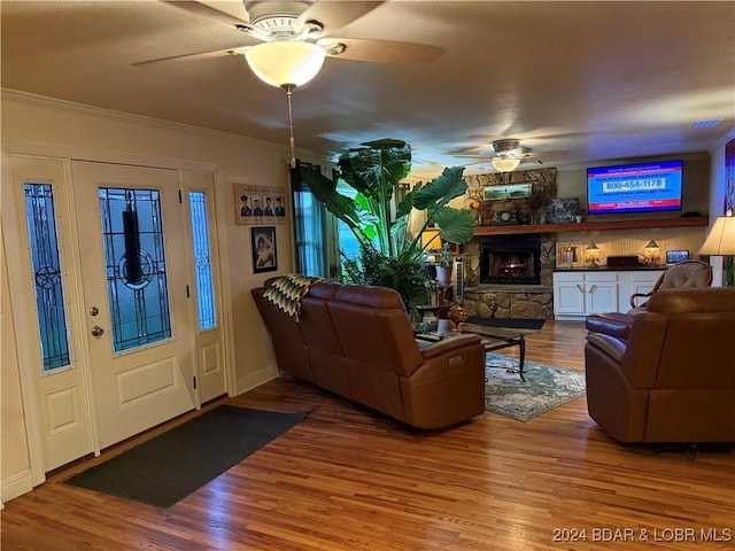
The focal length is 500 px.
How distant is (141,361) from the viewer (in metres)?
3.81

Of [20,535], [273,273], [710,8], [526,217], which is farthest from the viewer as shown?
[526,217]

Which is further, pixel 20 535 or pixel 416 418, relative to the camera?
pixel 416 418

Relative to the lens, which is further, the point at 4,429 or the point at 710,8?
the point at 4,429

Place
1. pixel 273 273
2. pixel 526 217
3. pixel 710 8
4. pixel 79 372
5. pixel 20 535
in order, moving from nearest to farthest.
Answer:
pixel 710 8, pixel 20 535, pixel 79 372, pixel 273 273, pixel 526 217

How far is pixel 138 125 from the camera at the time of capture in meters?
3.75

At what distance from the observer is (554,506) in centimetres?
260

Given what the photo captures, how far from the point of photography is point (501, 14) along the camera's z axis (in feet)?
6.86

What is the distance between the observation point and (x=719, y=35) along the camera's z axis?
7.89ft

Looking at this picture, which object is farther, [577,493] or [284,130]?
[284,130]

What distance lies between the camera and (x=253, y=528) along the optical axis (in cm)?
253

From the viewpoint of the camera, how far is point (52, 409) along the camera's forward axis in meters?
3.19

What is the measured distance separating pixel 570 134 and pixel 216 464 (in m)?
4.43

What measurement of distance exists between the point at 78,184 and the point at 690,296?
389cm

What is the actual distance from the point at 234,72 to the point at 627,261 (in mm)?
6450

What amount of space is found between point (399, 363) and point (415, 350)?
140mm

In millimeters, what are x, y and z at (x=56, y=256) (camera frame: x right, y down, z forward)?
(-2013, -123, 3227)

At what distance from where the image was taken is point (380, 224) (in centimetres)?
579

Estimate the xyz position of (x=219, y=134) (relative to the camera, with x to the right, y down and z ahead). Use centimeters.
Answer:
(-132, -125, 444)

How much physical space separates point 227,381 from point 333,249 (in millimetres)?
2181

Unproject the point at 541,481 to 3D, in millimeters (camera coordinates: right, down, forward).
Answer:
(1002, 1187, 2867)

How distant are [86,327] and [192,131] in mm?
1807

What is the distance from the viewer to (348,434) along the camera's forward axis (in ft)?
12.0
